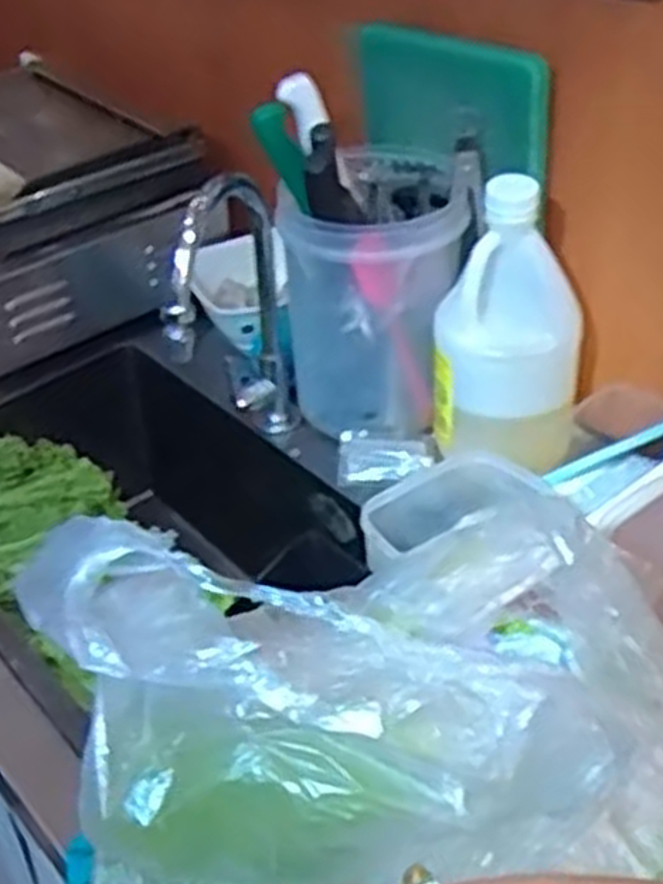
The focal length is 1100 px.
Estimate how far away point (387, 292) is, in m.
0.92
